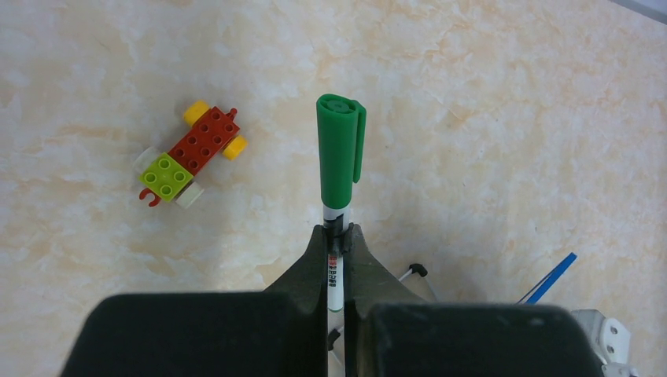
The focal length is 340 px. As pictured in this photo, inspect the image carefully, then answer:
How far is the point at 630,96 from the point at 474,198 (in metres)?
0.402

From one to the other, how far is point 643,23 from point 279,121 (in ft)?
2.312

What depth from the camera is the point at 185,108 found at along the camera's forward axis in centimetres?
34.1

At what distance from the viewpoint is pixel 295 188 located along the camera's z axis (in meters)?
0.383

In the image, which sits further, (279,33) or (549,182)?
(549,182)

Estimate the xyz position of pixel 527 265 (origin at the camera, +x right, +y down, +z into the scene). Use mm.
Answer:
(288, 117, 516)

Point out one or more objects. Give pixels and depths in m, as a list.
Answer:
- white marker (340, 150): 0.102 m

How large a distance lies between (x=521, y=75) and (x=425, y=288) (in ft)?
1.140

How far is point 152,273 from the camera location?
0.332 m

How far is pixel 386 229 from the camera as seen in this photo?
0.426 metres

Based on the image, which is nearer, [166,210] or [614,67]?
[166,210]

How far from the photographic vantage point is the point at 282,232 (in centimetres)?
37.9

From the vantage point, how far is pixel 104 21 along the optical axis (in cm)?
31.5

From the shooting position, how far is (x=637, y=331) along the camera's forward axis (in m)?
0.619

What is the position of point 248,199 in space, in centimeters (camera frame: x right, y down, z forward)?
(-9.7, 1.1, 36.4)

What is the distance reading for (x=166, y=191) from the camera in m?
0.296

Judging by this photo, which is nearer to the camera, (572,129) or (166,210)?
(166,210)

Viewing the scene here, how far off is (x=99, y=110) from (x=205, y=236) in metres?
0.154
